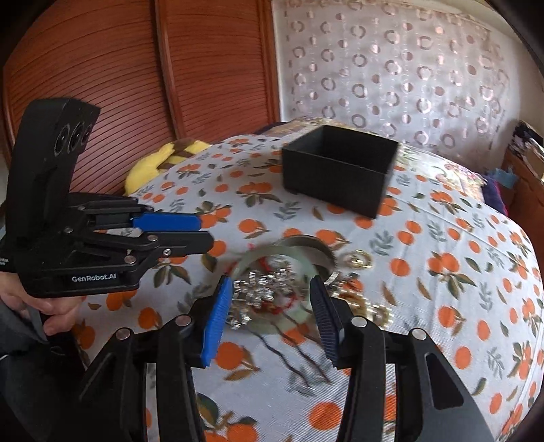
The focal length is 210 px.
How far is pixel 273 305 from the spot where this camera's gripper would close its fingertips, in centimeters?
1.6

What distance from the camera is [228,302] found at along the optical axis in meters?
0.102

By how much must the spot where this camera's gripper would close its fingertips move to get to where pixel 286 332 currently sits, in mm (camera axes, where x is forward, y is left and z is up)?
(7, -10, -37)

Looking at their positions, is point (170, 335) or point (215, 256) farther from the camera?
point (215, 256)

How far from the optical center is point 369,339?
6.4 cm

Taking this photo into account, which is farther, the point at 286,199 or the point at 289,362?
the point at 286,199

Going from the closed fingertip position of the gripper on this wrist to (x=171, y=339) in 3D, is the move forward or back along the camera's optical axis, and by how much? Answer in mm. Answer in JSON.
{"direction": "back", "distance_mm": 65}

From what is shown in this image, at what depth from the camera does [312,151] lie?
297 mm

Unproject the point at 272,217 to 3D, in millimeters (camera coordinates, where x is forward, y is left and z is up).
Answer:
(229, -2, 13)

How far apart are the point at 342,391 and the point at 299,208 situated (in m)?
0.189

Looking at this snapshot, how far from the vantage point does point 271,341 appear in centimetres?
13.2

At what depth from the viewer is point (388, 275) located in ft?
0.522

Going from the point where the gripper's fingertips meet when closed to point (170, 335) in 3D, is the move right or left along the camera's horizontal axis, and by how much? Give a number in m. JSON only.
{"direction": "left", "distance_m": 0.039}

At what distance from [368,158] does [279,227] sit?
183 mm

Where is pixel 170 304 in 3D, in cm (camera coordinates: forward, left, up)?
(15.8, 8.6, -6.4)

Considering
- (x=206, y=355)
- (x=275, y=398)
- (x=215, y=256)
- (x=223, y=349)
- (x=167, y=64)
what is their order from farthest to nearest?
(x=167, y=64) → (x=215, y=256) → (x=223, y=349) → (x=275, y=398) → (x=206, y=355)

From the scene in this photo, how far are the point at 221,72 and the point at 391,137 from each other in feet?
5.428

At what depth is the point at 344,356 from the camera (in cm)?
6.3

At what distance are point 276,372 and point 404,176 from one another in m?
0.315

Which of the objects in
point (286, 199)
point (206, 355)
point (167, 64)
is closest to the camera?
point (206, 355)

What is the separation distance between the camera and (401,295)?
0.143m

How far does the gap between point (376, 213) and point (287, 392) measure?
0.188m

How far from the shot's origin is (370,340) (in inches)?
2.50

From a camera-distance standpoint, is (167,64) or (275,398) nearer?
(275,398)

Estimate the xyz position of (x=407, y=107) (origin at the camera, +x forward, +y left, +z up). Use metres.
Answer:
(1.365, -1.245, 1.116)

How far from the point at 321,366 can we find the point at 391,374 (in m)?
0.052

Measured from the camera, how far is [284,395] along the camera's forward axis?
10.2 cm
